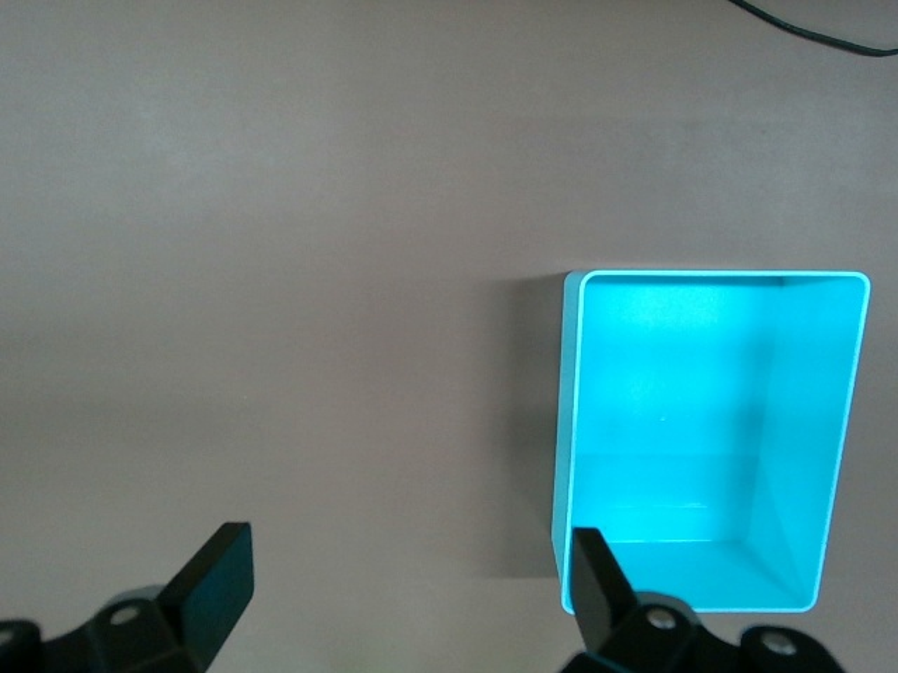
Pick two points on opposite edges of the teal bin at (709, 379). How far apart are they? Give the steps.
Physical size ≈ 32.7 cm
Edges: (705, 610), (714, 270)
Apparent size = √((714 - 705)² + (610 - 270)²) = 340 px
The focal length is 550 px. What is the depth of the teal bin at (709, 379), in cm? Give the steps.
Depth = focal length × physical size / apparent size = 550 × 32.7 / 340 = 52.9 cm
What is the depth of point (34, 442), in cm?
55.9
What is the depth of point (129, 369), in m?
0.545
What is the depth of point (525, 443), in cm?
57.2
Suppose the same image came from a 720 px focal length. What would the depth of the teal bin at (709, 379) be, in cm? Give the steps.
Depth = focal length × physical size / apparent size = 720 × 32.7 / 340 = 69.2 cm
